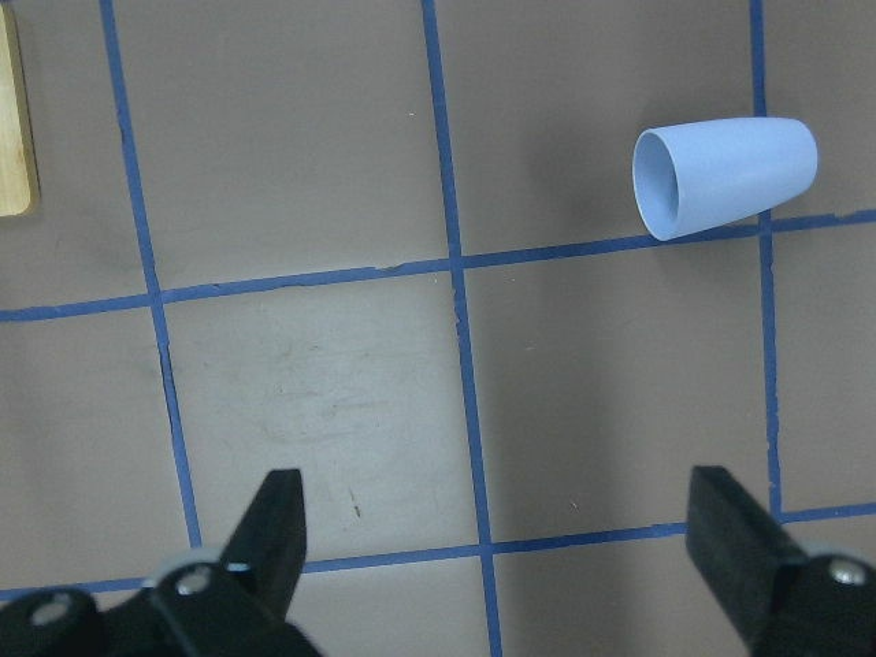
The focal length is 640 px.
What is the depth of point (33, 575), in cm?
54.0
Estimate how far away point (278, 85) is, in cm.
48.5
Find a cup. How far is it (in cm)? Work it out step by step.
Position in the image: (706, 174)
Edge pixels: (718, 119), (733, 220)
Apparent span = sqrt((733 - 718)^2 + (220 - 119)^2) = 102 px
Actual span: about 7.0 cm
Distance from the camera = focal length * actual span / apparent span = 640 * 7.0 / 102 = 43.9 cm
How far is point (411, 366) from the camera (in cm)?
51.3
